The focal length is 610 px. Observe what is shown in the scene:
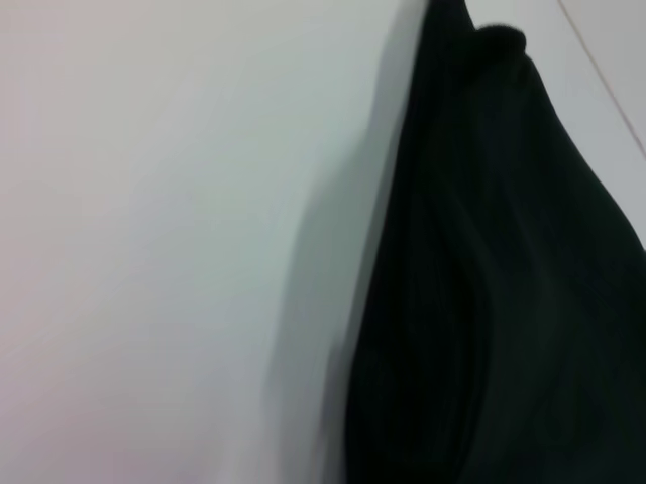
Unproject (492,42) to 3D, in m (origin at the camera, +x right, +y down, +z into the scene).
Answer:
(0.082, -0.095, 0.292)

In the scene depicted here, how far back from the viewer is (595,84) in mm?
433

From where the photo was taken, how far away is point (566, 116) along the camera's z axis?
382mm

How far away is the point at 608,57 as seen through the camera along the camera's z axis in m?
0.46

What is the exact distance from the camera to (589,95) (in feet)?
1.38

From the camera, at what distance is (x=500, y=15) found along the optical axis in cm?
32.7

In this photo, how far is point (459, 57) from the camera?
0.28 m

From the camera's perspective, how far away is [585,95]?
416 mm

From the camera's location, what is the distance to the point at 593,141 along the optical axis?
41.4cm

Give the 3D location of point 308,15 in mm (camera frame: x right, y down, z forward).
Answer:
(-3, -87, 234)

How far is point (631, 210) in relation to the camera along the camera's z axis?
458 millimetres

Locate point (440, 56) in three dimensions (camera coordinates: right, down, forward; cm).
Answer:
(5.6, -8.5, 27.9)
